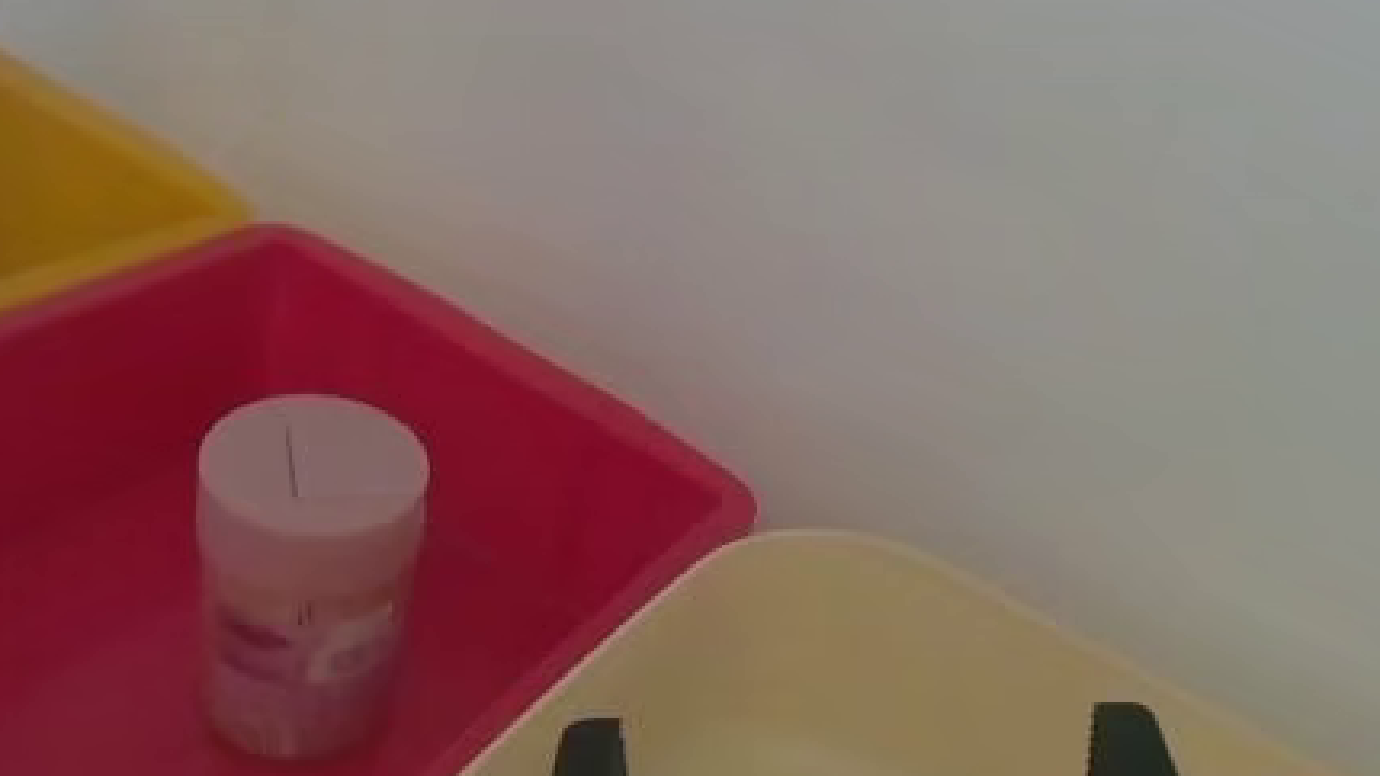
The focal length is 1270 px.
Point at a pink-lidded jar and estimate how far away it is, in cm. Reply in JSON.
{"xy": [309, 479], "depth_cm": 27.1}
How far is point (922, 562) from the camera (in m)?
0.311
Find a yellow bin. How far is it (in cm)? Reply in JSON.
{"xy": [62, 197], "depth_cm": 39.4}
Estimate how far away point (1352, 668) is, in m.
0.333
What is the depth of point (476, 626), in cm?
34.9
